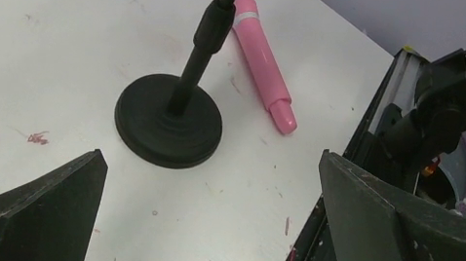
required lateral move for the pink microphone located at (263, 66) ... Right
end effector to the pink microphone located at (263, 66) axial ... 0.26 metres
